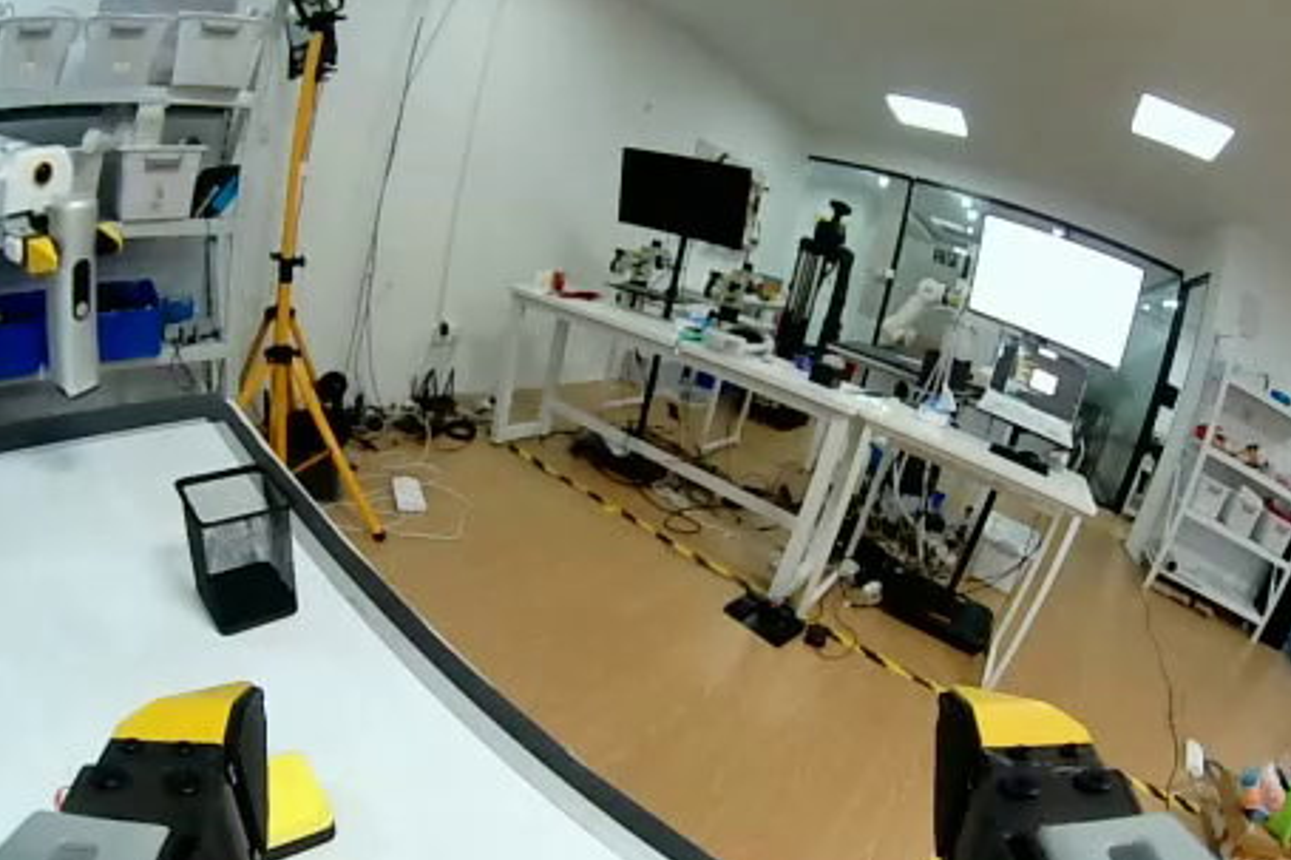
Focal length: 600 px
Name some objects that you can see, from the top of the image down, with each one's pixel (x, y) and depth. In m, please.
- white storage bin: [211, 49], 1.194 m
- white storage bin: [154, 183], 1.283 m
- black monitor: [676, 194], 2.402 m
- large white screen: [1073, 296], 1.464 m
- yellow tripod: [279, 361], 1.693 m
- black mesh pen holder: [239, 546], 0.352 m

